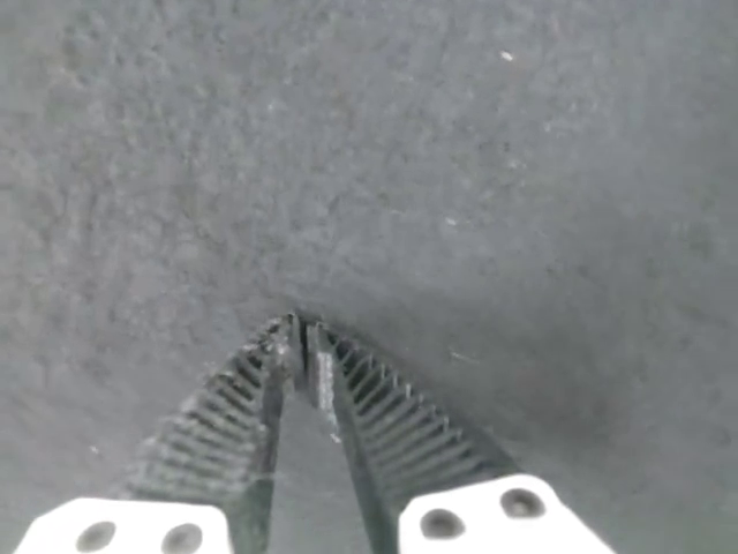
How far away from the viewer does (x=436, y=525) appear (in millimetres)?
76

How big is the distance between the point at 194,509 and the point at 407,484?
0.032 m

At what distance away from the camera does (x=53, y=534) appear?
0.229 ft

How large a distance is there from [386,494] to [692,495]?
109 millimetres

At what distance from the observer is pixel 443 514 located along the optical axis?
0.075m

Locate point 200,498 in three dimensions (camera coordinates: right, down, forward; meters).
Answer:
(-0.024, 0.034, 0.079)

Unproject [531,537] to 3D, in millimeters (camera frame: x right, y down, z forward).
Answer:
(23, 36, 71)

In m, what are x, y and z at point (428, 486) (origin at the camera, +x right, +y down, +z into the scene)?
(0.010, 0.034, 0.082)

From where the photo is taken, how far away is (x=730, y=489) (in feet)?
0.461

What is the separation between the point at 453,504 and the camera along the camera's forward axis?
0.248 feet

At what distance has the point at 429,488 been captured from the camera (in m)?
0.082

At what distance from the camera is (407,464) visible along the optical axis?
0.086 metres

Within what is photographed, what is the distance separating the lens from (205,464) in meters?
0.084

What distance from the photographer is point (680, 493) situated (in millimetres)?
142

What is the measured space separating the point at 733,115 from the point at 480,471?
86 mm

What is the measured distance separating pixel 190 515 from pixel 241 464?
1.3cm
